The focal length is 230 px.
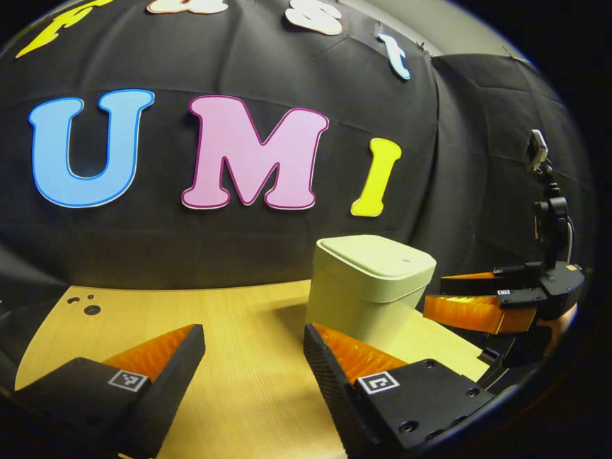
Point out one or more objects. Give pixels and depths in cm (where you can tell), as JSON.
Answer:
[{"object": "stand", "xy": [543, 178]}, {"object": "desktop", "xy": [240, 392], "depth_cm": 29.7}]

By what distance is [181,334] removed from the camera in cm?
11.1

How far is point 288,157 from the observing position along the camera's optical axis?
1.759 ft

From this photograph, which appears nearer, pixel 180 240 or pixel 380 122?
pixel 180 240

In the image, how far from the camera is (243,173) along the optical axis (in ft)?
1.639

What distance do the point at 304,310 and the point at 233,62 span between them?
0.752 meters

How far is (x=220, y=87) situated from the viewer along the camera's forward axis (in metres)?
0.389

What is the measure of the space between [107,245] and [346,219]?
0.696m

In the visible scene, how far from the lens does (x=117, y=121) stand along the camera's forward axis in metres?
0.298

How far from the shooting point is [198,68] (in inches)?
13.48

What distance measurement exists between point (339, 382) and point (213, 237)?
1.722ft

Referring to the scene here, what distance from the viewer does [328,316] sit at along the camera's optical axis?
0.412m

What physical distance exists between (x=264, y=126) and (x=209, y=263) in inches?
16.81

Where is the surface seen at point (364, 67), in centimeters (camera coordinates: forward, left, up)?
(53.1, -23.1, 57.2)

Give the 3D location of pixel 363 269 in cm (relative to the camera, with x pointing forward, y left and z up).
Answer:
(33.2, -8.9, -6.8)

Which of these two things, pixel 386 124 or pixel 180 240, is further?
pixel 386 124

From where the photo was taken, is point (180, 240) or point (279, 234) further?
point (279, 234)

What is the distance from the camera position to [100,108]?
0.262m
